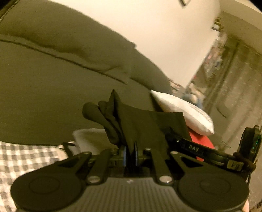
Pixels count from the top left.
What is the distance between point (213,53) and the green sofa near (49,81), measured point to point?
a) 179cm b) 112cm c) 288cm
a
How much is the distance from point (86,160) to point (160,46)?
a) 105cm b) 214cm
a
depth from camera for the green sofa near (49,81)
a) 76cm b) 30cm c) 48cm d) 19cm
b
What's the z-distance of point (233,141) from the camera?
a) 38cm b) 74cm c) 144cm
c
